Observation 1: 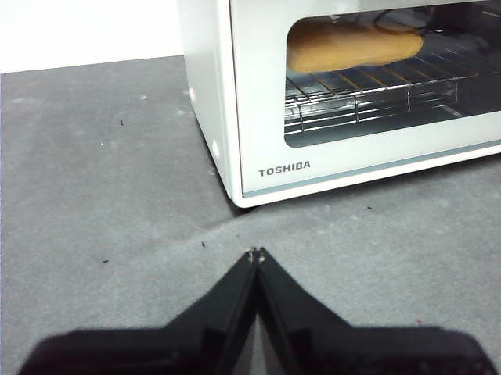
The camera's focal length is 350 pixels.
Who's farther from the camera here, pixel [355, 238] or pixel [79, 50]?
Pixel [79, 50] is more distant.

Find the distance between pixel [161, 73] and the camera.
Roughly 23.8 inches from the viewpoint.

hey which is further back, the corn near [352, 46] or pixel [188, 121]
That's pixel [188, 121].

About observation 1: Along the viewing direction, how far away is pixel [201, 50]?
Around 10.4 inches.

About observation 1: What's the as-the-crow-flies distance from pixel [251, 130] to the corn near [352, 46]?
~5.7 inches

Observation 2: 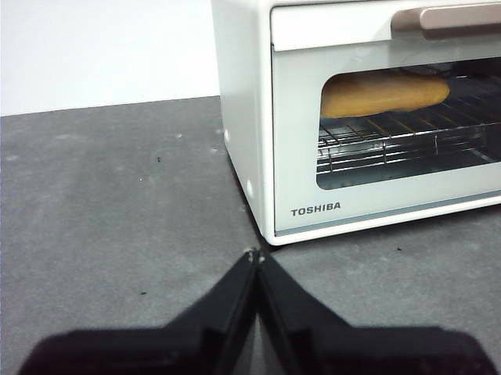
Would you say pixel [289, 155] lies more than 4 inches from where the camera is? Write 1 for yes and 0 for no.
1

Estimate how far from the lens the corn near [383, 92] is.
The corn near [383, 92] sits about 13.1 inches away.

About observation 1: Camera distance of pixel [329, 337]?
The camera is 2.1 inches from pixel [329, 337].

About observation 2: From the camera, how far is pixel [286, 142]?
It's roughly 9.5 inches from the lens.

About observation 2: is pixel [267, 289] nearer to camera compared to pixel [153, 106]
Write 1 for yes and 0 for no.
1

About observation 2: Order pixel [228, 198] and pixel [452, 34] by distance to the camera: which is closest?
Looks like pixel [452, 34].

